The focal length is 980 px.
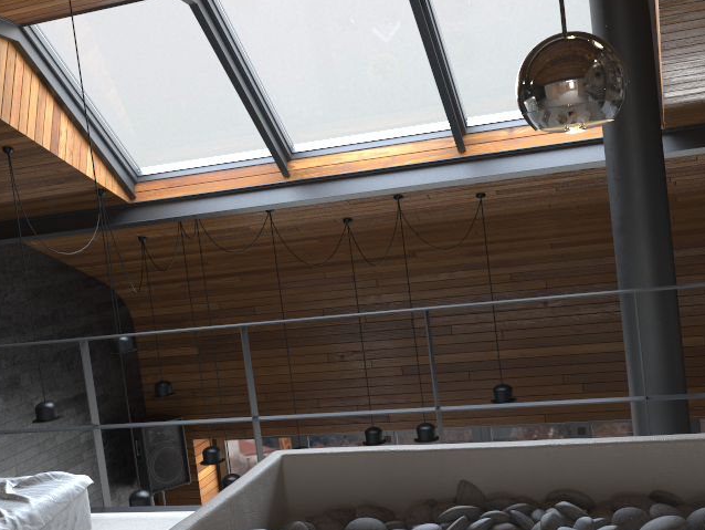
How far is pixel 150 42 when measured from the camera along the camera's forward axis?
656cm

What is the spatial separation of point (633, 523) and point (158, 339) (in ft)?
25.5

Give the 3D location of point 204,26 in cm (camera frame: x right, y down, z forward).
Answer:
(-92, -149, 611)

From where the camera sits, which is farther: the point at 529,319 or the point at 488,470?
the point at 529,319

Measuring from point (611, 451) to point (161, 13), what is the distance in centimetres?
442

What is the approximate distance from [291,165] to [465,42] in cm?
164

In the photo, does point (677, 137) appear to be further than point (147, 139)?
No

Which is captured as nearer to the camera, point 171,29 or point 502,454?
point 502,454

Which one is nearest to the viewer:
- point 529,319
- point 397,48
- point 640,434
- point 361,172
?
point 640,434

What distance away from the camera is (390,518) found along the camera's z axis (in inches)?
130

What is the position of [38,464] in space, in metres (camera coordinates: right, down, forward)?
(-2.73, 1.73, 8.35)

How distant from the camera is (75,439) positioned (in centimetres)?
894

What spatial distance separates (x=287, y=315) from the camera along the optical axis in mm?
9669

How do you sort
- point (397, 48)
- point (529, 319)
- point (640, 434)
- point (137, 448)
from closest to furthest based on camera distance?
point (640, 434), point (397, 48), point (529, 319), point (137, 448)

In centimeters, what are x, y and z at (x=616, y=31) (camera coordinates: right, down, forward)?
(128, -114, 488)

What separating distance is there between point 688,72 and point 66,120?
4.11 m

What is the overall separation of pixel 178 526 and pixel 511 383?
6655 mm

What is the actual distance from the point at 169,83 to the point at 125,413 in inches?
165

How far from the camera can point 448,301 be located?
9201mm

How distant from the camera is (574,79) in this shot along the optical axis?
1.28m

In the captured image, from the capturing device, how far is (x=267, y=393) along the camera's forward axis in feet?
32.2

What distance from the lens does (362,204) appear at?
770 cm

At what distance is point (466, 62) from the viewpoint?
6481 millimetres
